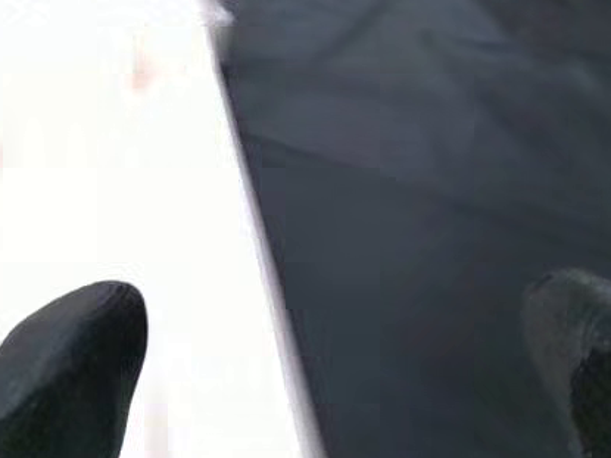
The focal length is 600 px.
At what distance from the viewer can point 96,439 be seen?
75 mm

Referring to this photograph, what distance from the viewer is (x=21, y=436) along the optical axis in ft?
0.20

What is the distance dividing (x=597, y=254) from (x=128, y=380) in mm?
247

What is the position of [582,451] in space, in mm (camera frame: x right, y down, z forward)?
(38, 31, 83)

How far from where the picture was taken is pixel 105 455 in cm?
7.7

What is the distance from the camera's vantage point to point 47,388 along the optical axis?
0.07m

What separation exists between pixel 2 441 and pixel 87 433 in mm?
14

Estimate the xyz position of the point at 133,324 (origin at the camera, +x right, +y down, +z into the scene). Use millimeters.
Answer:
(-26, 15, 91)

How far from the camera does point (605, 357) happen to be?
0.250 ft

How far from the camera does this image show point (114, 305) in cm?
8.7

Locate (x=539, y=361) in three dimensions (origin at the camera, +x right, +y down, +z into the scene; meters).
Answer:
(0.038, 0.022, 0.098)

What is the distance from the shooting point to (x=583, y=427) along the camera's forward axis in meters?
0.08

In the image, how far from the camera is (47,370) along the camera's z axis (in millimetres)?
69

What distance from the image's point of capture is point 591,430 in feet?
0.27
